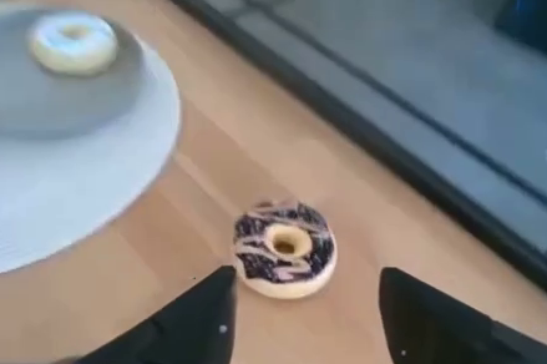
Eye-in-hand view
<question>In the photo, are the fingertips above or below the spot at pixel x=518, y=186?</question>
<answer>Below.</answer>
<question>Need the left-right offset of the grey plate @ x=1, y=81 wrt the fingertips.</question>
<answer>27.9 centimeters to the left.</answer>
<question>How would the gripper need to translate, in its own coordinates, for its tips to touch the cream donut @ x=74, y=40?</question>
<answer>21.3 centimeters to the left, 8.5 centimeters up, 34.8 centimeters forward.</answer>
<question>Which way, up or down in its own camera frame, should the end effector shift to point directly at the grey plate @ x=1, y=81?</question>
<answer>Up.</answer>
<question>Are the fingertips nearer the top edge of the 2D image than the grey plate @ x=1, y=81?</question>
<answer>No.</answer>
